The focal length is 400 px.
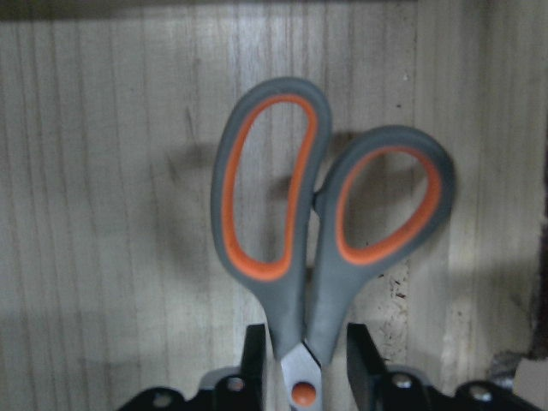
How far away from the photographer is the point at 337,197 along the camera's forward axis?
13.4cm

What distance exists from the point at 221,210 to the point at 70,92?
0.083m

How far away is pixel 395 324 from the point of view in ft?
0.579

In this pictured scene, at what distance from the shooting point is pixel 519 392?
0.125m

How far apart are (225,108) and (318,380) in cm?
11.1

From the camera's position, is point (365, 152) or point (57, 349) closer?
point (365, 152)

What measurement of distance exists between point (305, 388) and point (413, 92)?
12.2 centimetres

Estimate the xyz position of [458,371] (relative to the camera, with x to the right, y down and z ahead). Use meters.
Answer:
(0.065, 0.059, 0.141)

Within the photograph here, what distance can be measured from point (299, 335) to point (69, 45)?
0.475ft

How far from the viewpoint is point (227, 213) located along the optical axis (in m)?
0.143

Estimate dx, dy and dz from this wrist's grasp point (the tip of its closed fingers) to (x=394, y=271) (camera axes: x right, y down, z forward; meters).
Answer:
(0.040, -0.029, 0.013)

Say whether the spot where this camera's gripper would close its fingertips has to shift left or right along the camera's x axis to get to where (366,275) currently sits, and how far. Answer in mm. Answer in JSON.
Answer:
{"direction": "right", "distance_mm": 20}

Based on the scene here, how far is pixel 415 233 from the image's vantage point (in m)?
0.137

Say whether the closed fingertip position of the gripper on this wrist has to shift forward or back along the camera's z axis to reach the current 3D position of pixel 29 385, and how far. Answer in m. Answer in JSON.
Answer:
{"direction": "forward", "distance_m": 0.021}

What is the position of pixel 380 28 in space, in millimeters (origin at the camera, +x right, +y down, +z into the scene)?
(42, -70, 158)

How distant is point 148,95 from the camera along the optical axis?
0.163 m

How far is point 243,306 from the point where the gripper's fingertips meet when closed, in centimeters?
3.3

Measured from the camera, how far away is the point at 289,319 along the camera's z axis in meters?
0.141

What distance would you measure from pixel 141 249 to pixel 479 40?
149mm

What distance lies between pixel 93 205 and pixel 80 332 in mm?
58

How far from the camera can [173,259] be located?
6.80 inches

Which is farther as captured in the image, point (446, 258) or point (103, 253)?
point (103, 253)

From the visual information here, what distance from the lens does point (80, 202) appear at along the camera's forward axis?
16.9 centimetres

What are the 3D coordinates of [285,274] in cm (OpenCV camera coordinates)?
(0.3, 2.4, 13.8)
